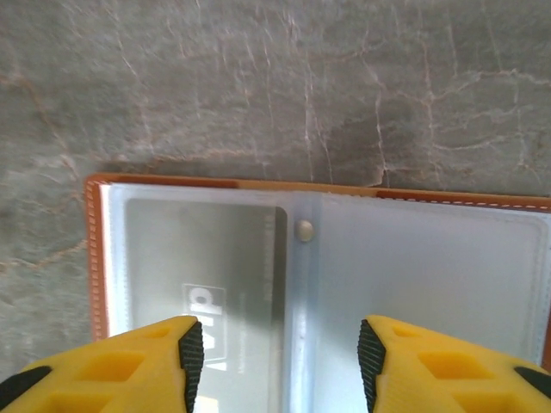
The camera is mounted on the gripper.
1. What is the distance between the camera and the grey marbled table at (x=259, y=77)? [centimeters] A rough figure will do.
11 centimeters
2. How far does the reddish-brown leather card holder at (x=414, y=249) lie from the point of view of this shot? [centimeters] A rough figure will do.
10 centimeters
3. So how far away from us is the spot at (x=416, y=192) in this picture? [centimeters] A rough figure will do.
10 centimeters
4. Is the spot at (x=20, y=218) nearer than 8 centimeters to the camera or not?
no
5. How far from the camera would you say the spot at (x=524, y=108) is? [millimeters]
91 millimeters
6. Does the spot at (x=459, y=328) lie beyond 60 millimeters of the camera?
yes
